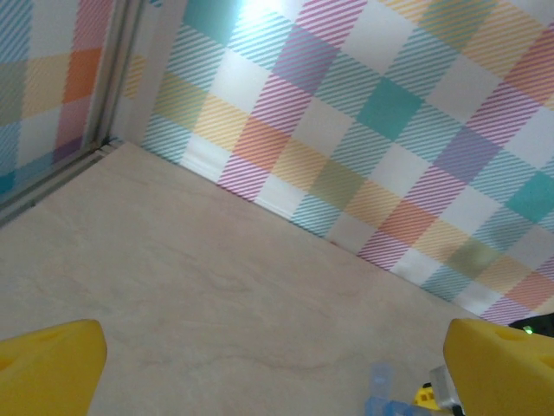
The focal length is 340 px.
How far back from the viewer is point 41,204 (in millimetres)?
468

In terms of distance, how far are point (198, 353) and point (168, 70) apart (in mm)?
492

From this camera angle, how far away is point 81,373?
0.09 m

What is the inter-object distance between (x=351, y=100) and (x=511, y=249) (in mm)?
479

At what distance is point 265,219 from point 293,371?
322mm

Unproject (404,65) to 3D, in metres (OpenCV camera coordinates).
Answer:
(0.226, -0.245, 0.576)

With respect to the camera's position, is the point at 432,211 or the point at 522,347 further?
the point at 432,211

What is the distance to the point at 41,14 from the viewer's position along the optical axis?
41.0 centimetres

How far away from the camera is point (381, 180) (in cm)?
68.2

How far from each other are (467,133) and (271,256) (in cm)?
42.3

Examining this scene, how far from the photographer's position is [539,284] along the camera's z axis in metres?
0.76

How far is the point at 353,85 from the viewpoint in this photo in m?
0.60

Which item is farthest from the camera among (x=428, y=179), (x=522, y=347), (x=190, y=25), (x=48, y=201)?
(x=428, y=179)

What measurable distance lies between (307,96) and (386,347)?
461 mm

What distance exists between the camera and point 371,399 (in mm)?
458

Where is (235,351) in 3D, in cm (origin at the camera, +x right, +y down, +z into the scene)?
(-4.7, 18.2, 43.3)

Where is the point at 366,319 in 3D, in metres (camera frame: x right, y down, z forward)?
(0.170, 0.198, 0.609)

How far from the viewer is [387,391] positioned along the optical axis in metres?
0.50

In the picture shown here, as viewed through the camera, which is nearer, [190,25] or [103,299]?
[103,299]

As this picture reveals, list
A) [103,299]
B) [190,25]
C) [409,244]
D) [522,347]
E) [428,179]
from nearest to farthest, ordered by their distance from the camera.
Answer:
1. [522,347]
2. [103,299]
3. [190,25]
4. [428,179]
5. [409,244]

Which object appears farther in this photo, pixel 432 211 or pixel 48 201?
pixel 432 211

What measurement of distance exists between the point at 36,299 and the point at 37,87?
0.957 ft

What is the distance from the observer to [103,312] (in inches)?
15.38
